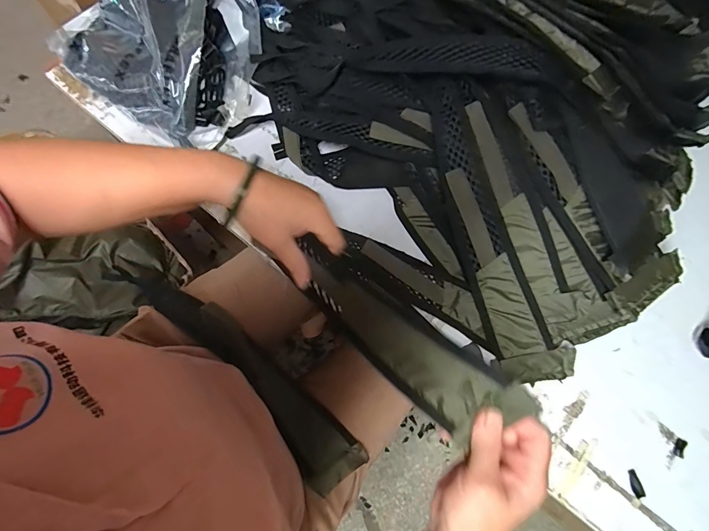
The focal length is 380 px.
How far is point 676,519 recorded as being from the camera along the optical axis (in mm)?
431

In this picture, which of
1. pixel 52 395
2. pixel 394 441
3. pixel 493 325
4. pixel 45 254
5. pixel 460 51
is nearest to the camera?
pixel 52 395

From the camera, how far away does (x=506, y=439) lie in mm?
305

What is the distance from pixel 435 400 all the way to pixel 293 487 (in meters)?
0.233

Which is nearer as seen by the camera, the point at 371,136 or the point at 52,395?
the point at 52,395

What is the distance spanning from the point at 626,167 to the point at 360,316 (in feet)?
1.185

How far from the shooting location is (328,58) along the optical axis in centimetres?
48.2

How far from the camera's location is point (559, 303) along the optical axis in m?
0.459

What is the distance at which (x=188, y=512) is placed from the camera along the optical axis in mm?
235

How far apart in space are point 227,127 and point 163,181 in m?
0.247

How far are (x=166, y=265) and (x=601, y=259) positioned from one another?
105.5cm

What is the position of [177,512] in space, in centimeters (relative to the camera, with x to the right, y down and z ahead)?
(-10.9, 15.3, 22.9)

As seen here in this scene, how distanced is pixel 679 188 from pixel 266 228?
52.8 centimetres

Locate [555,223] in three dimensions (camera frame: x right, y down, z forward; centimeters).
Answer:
(23.5, -4.9, 44.6)

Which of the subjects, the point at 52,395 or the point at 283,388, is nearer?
the point at 52,395

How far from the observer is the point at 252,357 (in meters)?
0.515

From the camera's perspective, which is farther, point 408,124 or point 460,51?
point 408,124

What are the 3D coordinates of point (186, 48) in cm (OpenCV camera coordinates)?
(-20.1, -26.0, 45.6)

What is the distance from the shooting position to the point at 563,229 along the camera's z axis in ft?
1.458

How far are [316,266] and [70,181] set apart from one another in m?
0.218

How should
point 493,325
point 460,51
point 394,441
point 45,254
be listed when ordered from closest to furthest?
point 460,51, point 493,325, point 45,254, point 394,441

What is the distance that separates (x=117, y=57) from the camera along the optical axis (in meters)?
0.528

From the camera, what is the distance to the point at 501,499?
0.267 m
